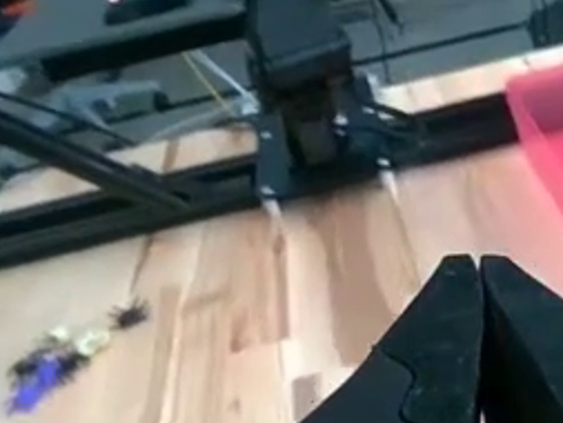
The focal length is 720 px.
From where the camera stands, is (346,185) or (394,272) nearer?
(394,272)

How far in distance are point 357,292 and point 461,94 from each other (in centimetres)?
31.2

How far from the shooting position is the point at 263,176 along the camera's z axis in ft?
2.208

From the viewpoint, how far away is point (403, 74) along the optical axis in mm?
2740

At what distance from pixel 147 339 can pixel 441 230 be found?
0.782 ft

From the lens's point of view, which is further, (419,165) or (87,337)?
(419,165)

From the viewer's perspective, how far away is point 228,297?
0.584 meters

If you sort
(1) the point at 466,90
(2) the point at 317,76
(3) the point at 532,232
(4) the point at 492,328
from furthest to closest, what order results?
(1) the point at 466,90, (2) the point at 317,76, (3) the point at 532,232, (4) the point at 492,328

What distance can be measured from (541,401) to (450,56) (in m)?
2.849

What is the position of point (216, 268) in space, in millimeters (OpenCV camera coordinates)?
(-49, 46, 618)

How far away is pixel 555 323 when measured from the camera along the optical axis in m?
0.077

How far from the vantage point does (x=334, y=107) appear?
664mm

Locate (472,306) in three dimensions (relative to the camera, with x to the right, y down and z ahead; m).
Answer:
(0.023, 0.011, 0.083)

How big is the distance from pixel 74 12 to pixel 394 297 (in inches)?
31.89

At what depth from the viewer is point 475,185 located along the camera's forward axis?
61.0 cm

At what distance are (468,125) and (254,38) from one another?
22.2cm

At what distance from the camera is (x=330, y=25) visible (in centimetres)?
58.9

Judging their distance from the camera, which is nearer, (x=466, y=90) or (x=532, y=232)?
(x=532, y=232)

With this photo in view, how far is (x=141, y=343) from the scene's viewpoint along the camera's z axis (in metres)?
0.566

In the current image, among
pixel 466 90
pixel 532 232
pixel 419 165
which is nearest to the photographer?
pixel 532 232

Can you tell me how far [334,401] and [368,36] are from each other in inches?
126.48

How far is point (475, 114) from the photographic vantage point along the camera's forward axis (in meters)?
0.685

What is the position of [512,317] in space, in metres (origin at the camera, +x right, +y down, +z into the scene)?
(0.026, 0.012, 0.080)
